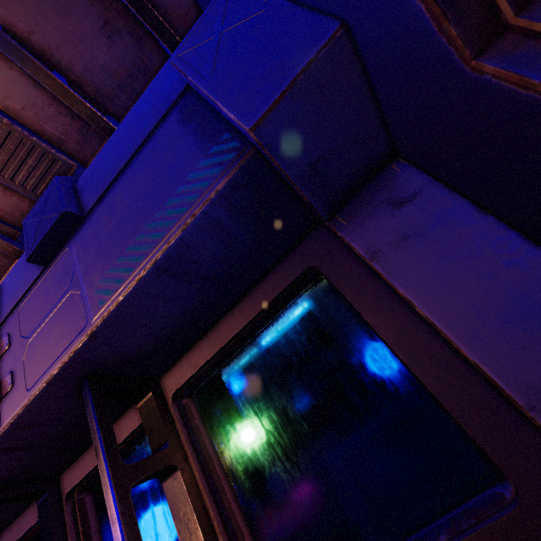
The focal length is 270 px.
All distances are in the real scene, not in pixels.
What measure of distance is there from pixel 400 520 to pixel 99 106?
2.88 meters

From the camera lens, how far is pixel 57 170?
6.35ft

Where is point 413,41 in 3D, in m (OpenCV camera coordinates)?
(0.36, -0.57, 0.68)

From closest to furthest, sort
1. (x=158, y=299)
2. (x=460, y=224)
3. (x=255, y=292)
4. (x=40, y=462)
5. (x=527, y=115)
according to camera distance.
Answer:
(x=527, y=115)
(x=460, y=224)
(x=158, y=299)
(x=255, y=292)
(x=40, y=462)

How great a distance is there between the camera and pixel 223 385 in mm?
1694

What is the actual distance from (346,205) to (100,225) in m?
1.30

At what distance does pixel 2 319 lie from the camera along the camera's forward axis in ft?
5.72

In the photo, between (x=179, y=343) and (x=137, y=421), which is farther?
(x=137, y=421)

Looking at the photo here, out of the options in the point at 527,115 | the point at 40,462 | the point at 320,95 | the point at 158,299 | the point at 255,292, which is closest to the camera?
the point at 527,115

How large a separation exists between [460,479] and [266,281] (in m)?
1.18

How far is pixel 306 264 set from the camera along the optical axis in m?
1.43

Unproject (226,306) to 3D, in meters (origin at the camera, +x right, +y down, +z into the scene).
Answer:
(-0.25, 0.21, 1.55)

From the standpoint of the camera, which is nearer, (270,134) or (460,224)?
(270,134)

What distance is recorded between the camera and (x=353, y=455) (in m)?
1.27

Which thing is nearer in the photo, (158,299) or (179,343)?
(158,299)

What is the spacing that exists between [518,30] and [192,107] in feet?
3.99

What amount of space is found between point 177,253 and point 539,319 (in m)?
1.34

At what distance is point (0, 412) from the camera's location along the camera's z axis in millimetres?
1507

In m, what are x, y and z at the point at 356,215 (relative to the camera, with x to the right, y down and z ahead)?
(0.39, -0.25, 1.23)

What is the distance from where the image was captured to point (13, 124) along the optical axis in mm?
1721

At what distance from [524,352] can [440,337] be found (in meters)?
0.25

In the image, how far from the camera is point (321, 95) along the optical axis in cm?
92

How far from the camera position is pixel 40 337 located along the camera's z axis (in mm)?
1490
